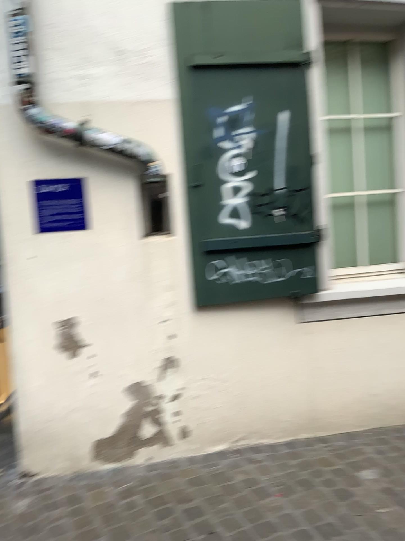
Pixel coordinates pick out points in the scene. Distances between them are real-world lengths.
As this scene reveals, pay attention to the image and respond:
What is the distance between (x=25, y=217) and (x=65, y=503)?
1440 mm

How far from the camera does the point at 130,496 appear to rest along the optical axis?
2.21 meters

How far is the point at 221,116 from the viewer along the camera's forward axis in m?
2.49

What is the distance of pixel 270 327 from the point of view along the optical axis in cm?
266

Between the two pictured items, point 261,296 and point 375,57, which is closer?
point 261,296

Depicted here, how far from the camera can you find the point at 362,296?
8.96 ft

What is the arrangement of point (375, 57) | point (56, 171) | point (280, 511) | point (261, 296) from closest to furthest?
point (280, 511)
point (56, 171)
point (261, 296)
point (375, 57)

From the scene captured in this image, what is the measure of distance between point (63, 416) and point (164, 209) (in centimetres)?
126

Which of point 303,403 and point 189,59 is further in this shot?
point 303,403

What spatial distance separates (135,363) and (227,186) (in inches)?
44.0

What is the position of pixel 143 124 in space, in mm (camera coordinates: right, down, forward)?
(-318, -764, 2467)

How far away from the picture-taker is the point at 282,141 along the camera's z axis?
254 centimetres

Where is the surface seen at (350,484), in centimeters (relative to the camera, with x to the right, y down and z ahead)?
(73, 108, 222)

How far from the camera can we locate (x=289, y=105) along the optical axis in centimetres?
254

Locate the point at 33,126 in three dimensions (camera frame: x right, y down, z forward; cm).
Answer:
(-88, -72, 236)

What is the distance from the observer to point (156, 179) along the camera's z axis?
2.46 m

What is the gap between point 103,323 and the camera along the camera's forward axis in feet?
8.16

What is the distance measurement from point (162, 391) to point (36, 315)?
814 mm

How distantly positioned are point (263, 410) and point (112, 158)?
5.55ft

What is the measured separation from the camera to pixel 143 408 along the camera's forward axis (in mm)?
2533

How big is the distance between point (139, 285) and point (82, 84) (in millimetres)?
1116

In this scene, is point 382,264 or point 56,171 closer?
point 56,171

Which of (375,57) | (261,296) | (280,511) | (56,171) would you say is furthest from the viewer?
(375,57)
